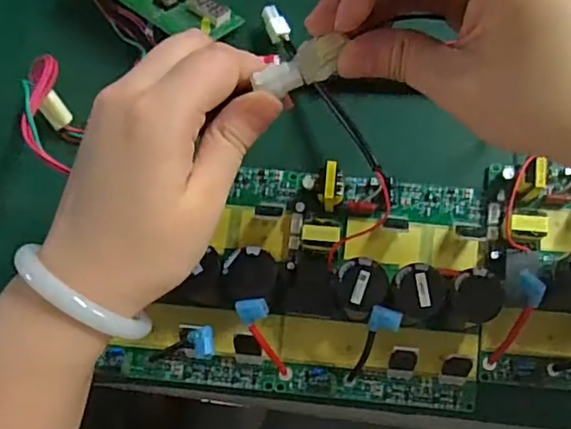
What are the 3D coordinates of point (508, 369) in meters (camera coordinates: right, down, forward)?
(0.136, 0.094, 0.336)

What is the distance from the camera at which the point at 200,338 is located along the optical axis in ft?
1.019

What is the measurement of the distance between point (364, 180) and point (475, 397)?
152mm

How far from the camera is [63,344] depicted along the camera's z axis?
0.247m

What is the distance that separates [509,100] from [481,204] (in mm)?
149

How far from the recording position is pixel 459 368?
0.324m

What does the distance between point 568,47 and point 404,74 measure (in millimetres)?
63

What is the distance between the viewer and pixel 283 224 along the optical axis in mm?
371

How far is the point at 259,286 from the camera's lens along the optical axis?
31.5cm

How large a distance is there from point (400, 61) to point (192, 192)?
100mm

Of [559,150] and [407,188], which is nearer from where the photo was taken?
[559,150]

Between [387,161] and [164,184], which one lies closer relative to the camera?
[164,184]

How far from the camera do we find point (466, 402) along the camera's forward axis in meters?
0.334

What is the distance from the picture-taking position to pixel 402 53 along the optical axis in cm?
24.4

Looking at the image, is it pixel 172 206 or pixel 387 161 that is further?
pixel 387 161

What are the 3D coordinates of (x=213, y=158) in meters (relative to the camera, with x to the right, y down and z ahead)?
(-0.030, -0.022, 0.255)

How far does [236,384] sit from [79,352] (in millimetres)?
122

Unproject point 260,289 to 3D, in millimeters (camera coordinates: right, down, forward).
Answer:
(-13, 41, 316)

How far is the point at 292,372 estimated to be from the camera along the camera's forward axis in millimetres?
349

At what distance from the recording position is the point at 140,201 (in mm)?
231

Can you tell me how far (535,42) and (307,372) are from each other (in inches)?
8.77
